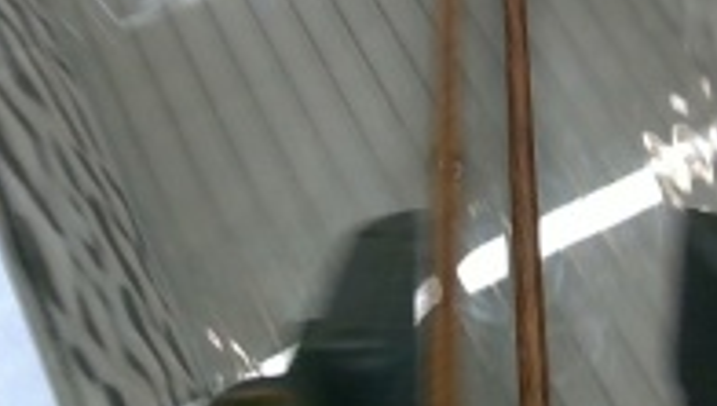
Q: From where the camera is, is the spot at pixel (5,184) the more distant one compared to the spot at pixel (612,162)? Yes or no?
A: no
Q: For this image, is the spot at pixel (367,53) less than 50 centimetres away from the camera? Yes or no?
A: yes
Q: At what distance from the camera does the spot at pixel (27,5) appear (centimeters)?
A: It's about 21.6 centimetres away.
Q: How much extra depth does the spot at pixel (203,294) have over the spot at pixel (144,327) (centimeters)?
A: Close to 3.0 centimetres.
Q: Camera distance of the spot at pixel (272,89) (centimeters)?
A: That's 21.5 centimetres.
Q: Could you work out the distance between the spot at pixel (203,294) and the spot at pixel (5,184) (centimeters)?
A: Estimated: 7.2 centimetres.
